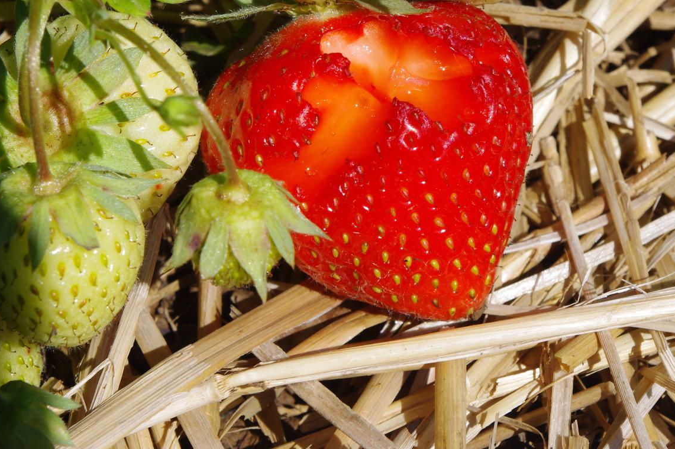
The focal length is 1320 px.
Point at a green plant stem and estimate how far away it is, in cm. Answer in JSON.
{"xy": [34, 75], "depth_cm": 14.1}
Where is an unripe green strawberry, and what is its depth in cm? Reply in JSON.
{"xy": [76, 110], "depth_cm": 15.6}
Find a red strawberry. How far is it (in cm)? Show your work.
Pixel: (389, 146)
Opposite edges: (290, 23), (490, 284)
Size in pixels = √((490 - 290)² + (284 - 23)²) = 329 px
True size ≈ 4.0 cm
Depth = focal length × true size / size in pixels = 1320 × 4.0 / 329 = 16.0 cm
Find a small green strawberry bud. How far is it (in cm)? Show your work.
Pixel: (238, 229)
Opposite edges: (174, 241), (316, 226)
Size in pixels = √((316 - 174)² + (241 - 226)²) = 143 px
True size ≈ 1.6 cm
Depth = focal length × true size / size in pixels = 1320 × 1.6 / 143 = 14.8 cm
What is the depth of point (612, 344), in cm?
16.9
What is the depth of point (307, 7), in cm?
16.5
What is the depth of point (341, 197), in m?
0.157
